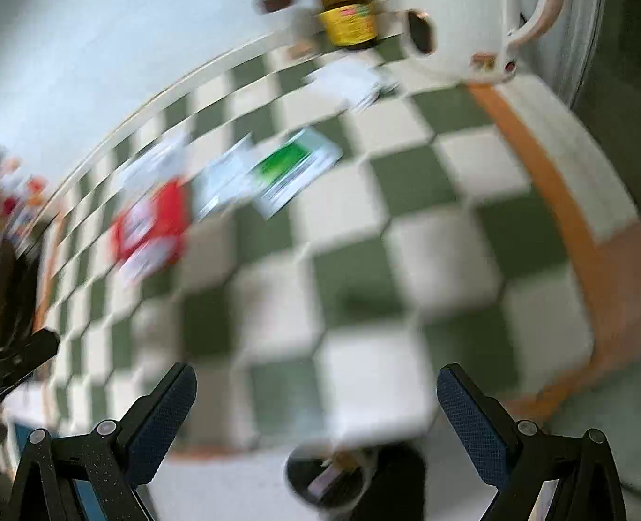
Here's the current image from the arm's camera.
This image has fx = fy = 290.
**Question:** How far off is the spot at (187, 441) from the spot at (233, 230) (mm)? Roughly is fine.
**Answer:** Roughly 238 mm.

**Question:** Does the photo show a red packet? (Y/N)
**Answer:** Y.

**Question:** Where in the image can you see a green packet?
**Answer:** (295, 171)

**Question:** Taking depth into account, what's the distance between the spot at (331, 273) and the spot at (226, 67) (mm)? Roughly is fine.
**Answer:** Roughly 458 mm.

